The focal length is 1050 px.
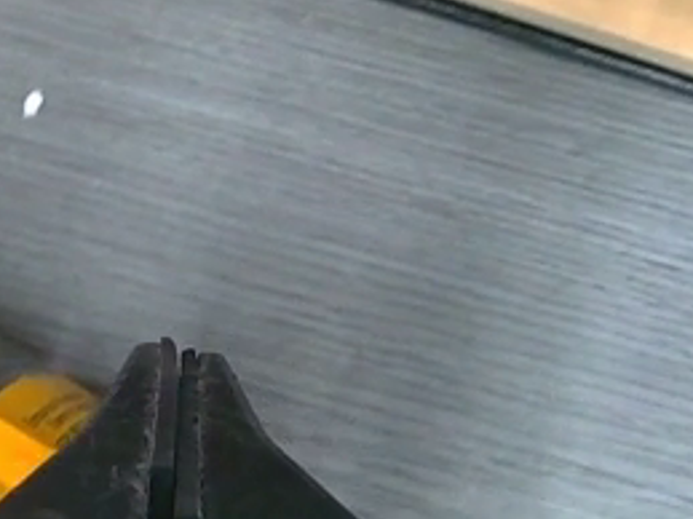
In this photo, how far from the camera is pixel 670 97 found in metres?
0.220

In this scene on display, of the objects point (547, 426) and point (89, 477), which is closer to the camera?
point (89, 477)

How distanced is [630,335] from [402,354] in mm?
44

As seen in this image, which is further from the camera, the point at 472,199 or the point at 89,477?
the point at 472,199

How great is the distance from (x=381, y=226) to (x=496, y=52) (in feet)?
0.141

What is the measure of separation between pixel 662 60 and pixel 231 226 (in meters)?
0.089

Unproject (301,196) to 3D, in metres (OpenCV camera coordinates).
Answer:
(-0.010, -0.013, 0.212)

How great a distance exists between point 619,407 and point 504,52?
0.243 ft

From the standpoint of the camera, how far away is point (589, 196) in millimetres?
216

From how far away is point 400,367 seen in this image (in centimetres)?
21.0

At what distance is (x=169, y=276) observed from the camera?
20.9 cm

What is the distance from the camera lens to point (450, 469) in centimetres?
20.9

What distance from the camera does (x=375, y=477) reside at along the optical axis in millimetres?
208

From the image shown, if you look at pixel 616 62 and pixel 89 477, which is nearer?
pixel 89 477

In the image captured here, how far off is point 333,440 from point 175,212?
0.055 meters

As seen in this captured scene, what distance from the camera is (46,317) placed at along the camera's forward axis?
20.6cm

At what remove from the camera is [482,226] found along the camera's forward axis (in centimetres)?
21.4

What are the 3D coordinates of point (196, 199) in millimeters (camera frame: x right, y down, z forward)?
(-31, -12, 211)

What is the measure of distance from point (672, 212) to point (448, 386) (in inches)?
2.22

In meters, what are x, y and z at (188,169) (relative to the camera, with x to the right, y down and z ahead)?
(-0.032, -0.018, 0.211)

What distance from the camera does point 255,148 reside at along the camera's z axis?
213 mm
